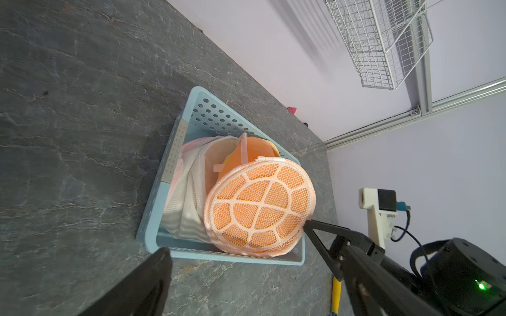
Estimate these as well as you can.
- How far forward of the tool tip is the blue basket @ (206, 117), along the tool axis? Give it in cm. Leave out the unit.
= 24.5
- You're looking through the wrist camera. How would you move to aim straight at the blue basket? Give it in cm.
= left: 8.5, up: 0.3
